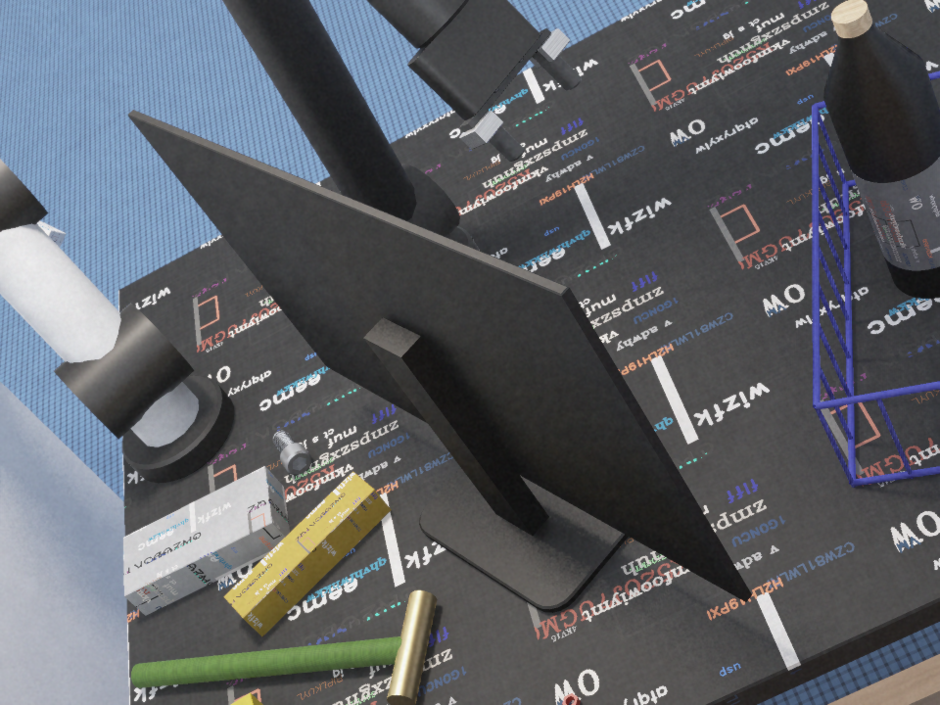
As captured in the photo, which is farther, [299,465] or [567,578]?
[299,465]

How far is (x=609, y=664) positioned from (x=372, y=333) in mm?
354

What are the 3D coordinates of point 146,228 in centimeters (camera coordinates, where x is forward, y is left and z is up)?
(338.3, 72.7, 27.8)

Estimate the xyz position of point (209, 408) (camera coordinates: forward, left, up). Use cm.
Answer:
(174.6, 30.2, -6.5)

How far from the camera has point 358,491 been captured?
1538 millimetres

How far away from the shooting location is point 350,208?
3.719ft

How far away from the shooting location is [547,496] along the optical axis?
1456mm

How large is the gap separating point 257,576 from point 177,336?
50.5 centimetres

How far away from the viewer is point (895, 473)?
4.261ft

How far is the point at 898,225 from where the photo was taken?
1.355 metres

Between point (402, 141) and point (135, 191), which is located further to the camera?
point (135, 191)

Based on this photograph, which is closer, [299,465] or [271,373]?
[299,465]

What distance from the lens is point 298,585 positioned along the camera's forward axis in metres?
1.519

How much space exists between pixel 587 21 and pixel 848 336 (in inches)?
72.47

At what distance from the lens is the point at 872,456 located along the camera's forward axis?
1329mm

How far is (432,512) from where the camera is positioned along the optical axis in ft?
4.960

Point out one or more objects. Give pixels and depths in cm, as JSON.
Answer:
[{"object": "monitor", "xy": [465, 375], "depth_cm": 126.7}, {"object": "hammer", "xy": [313, 658], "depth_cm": 143.7}]

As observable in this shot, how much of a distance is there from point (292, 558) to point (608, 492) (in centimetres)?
41.7
